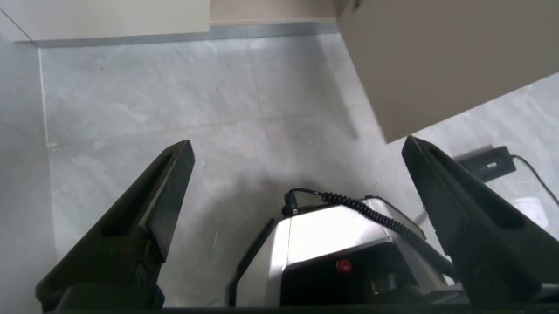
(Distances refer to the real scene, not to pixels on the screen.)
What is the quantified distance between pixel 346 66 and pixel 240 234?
2.106 ft

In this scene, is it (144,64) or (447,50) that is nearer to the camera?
(447,50)

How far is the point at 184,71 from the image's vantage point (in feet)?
2.663

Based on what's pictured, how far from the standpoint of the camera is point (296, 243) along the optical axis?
0.547 m

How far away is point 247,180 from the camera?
2.604 ft

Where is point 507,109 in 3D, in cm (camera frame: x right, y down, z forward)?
(89.0, -20.6, 107.8)

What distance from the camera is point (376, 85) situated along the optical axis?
734mm

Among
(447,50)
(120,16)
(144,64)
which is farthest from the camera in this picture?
(144,64)

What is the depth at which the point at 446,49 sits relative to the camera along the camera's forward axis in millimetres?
537

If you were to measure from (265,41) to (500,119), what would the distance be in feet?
3.049

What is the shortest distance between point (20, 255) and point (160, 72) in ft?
1.726

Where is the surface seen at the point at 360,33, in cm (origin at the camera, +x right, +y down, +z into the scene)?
(22.5, -35.0, 76.3)

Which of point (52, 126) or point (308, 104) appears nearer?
point (52, 126)

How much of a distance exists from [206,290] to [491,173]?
3.135ft

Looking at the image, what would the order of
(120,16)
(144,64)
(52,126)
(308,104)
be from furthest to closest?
1. (308,104)
2. (144,64)
3. (52,126)
4. (120,16)

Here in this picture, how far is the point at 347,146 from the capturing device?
2.919 feet

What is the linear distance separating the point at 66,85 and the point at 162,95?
0.233 m

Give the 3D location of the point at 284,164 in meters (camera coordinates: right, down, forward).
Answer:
(0.020, 0.006, 0.828)

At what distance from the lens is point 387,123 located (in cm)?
71.6

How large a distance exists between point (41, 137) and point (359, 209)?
75.0 centimetres

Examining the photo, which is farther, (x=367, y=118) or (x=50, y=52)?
(x=367, y=118)

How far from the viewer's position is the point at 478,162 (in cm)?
92.8

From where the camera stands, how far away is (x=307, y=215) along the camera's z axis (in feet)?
1.844
